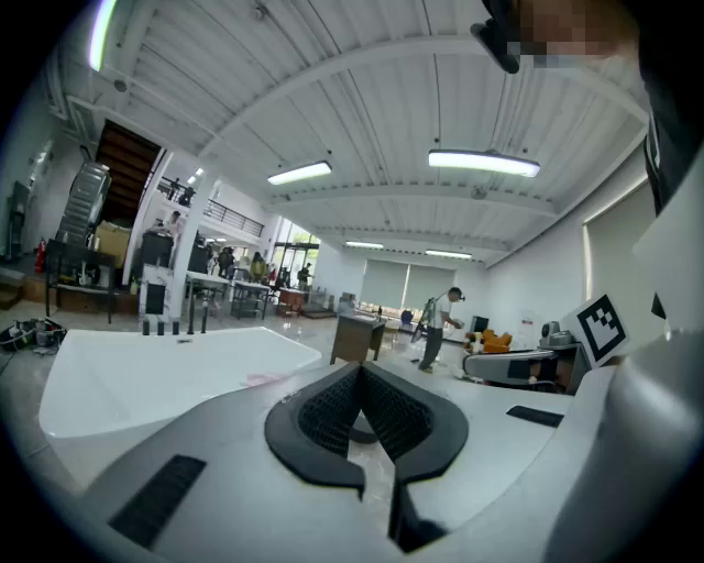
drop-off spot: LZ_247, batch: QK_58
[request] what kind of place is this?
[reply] it looks like a big indoor hall or workshop with a white metal ceiling and a shiny floor.
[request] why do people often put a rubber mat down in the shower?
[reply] it gives their feet some grip so they don't slip on the wet surface.
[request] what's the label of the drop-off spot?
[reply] it's LZ_247
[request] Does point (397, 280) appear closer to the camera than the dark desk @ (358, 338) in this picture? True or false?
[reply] False.
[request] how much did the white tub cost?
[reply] can't tell that from the photo
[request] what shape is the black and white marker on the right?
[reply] it's a square, tilted at an angle.
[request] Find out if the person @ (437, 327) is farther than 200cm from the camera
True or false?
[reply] True.
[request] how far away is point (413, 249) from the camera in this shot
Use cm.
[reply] 529
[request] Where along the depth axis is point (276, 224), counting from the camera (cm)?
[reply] 546
